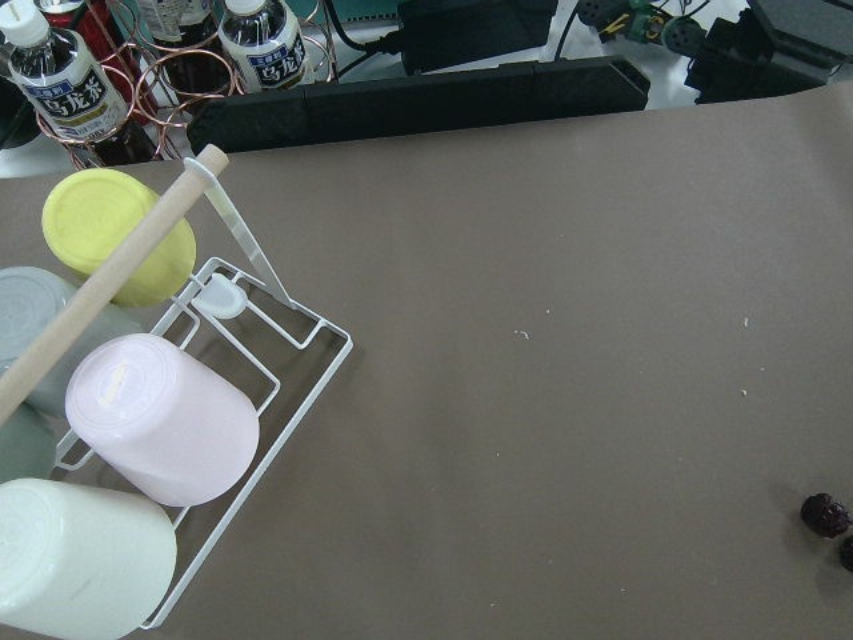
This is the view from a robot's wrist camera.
[INFO] width of the cup located at (157, 414): 6.3 cm
[INFO] the cup located at (157, 414) camera distance: 28.0 cm
[INFO] longest extent of the cup located at (157, 414): 10.0 cm
